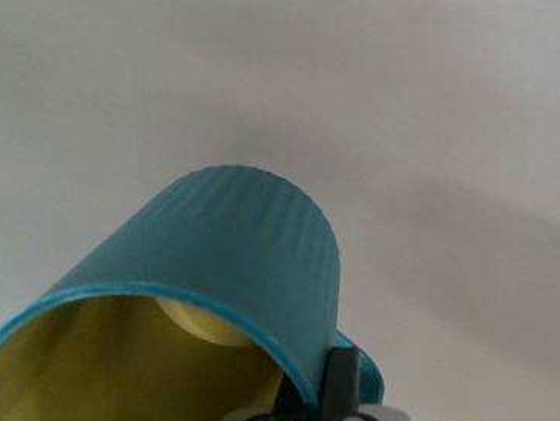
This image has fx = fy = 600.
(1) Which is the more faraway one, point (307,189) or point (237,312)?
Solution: point (307,189)
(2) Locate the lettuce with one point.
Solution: Not in the image.
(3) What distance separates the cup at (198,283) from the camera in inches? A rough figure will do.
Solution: 5
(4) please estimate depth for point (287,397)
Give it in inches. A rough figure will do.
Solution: 5
